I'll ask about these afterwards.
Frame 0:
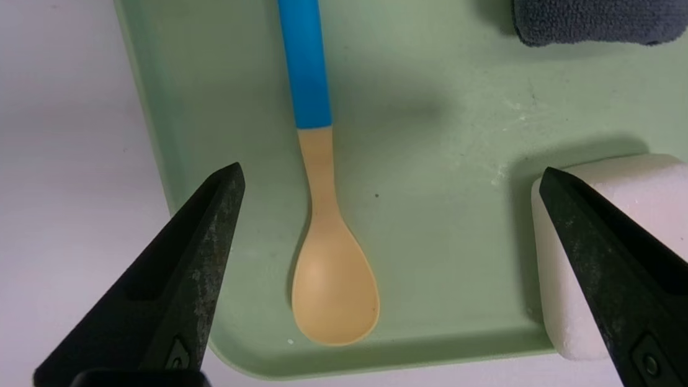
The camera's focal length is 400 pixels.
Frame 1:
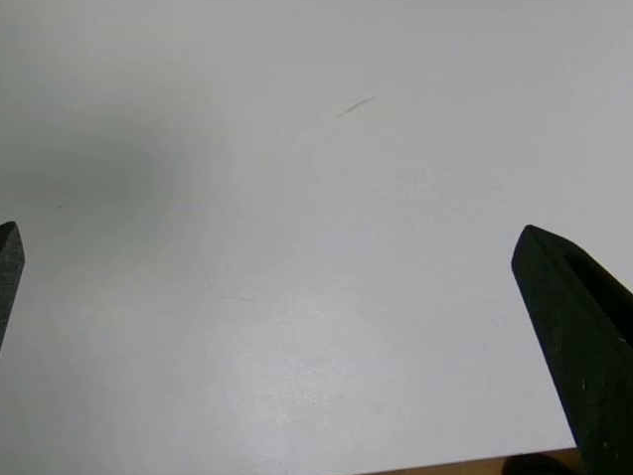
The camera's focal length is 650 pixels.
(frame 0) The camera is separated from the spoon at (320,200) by 17.6cm.
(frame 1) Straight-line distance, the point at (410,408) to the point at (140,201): 17.7cm.
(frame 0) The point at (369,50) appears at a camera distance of 16.2cm.
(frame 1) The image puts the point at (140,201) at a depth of 30.9cm.
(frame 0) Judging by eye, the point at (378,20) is 15.8cm from the camera.
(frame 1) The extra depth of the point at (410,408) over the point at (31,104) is 5.3cm.
